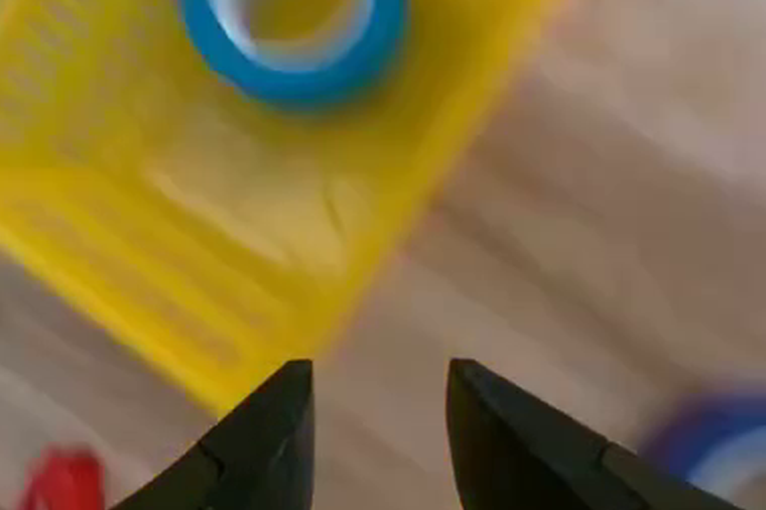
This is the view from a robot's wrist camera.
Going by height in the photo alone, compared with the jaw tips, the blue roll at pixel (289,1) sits higher.
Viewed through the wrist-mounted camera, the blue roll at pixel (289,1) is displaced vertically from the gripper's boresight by 0.064 meters up.
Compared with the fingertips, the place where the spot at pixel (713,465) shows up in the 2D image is lower.
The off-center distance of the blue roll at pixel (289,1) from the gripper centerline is 0.021 meters left.
